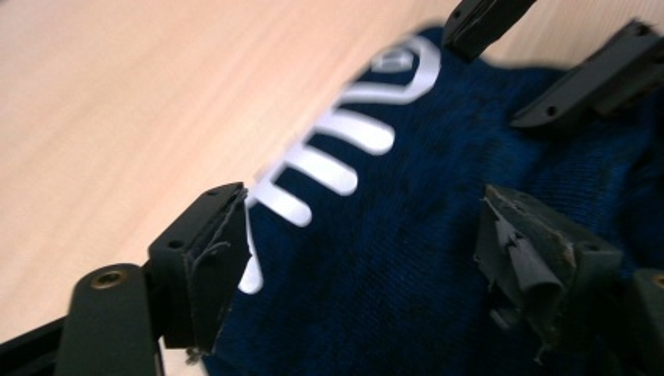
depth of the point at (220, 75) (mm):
229
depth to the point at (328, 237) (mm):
129
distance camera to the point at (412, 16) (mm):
239
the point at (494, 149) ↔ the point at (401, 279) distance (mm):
54
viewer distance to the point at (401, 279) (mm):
111
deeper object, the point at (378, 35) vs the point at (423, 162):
point at (378, 35)
